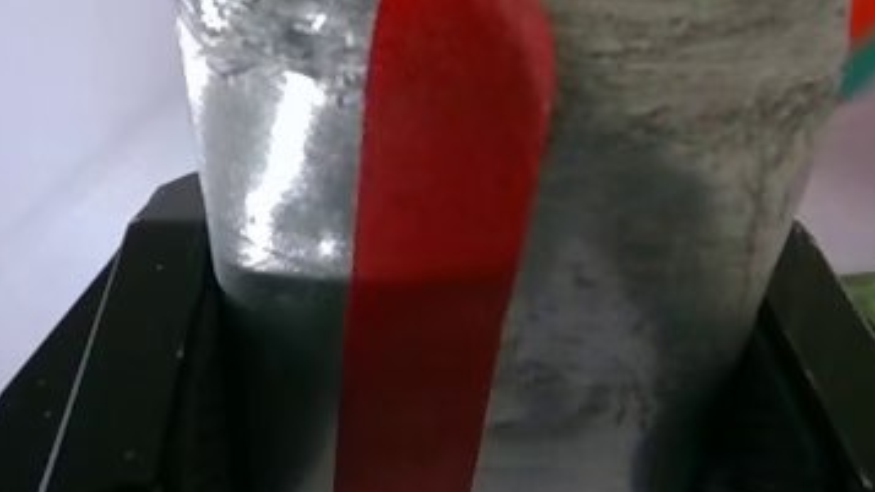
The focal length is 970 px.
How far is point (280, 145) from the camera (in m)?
0.061
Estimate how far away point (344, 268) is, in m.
0.061
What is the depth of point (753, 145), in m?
0.060
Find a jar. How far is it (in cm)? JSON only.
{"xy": [628, 143], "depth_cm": 5.7}
